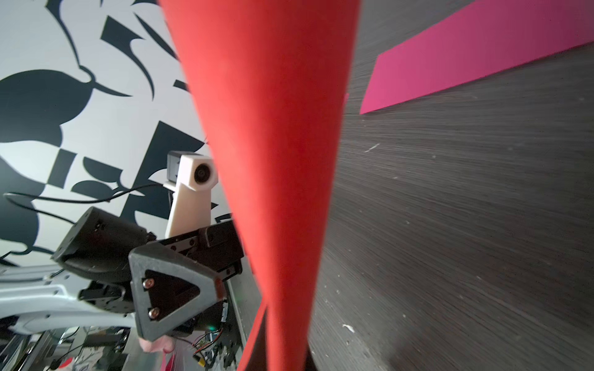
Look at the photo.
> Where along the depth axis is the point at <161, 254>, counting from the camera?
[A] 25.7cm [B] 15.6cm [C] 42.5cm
[B] 15.6cm
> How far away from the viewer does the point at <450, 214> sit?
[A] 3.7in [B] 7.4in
[B] 7.4in
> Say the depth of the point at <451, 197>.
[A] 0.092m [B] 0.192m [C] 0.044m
[B] 0.192m
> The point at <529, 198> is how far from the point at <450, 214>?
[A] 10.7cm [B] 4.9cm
[B] 4.9cm
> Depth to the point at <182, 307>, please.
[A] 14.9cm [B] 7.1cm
[A] 14.9cm
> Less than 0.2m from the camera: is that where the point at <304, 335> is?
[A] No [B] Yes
[B] Yes
